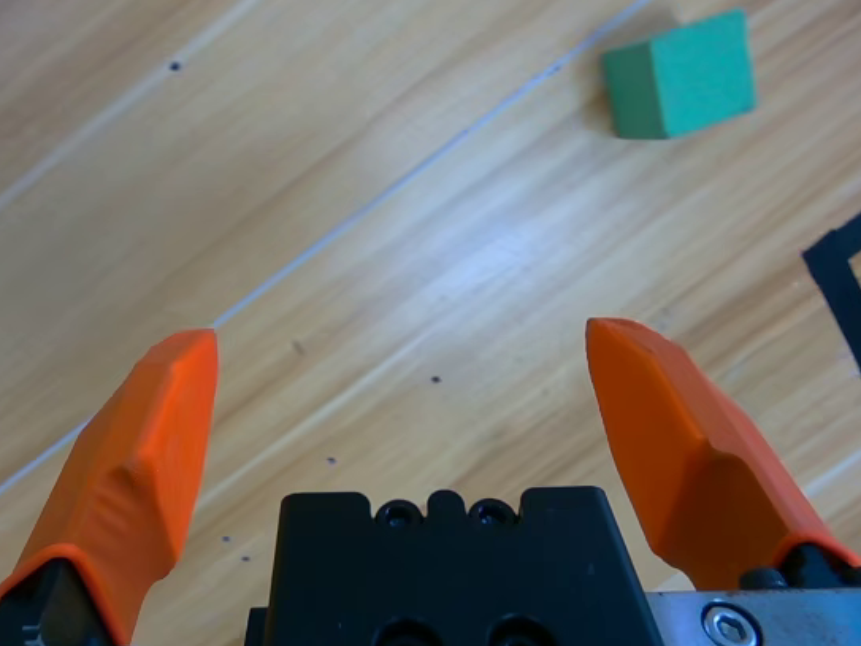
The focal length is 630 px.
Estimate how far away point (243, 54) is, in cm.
26.2
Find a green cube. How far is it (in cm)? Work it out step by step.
Position in the image: (681, 81)
Endpoints: (667, 32), (698, 128)
Span in the image = sqrt((698 - 667)^2 + (128 - 32)^2) = 101 px
True span: about 4.0 cm
Distance = focal length * true span / span in the image = 630 * 4.0 / 101 = 25.0 cm
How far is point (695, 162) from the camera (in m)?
0.298
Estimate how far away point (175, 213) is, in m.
0.276
